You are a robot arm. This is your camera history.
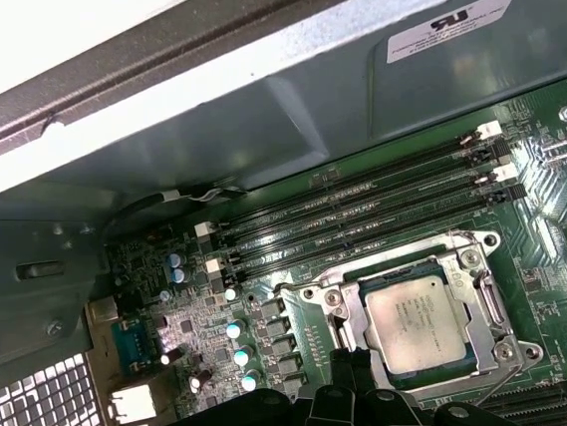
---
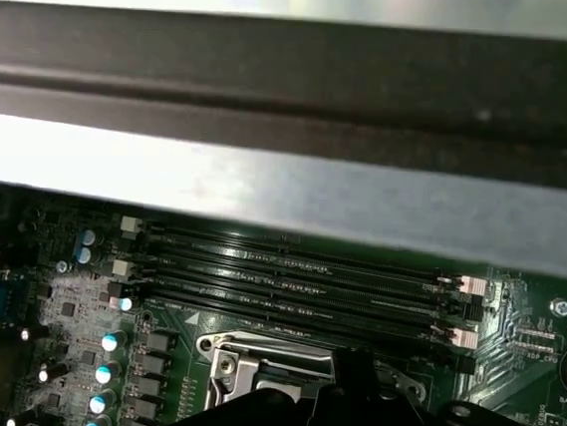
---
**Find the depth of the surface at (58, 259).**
19.8 centimeters

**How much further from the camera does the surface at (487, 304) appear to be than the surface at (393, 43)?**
13.6 centimeters

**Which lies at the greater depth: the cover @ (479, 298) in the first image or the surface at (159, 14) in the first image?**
The cover @ (479, 298) in the first image

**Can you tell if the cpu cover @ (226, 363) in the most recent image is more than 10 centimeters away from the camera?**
Yes

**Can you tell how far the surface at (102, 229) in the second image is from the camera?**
19.6 centimeters

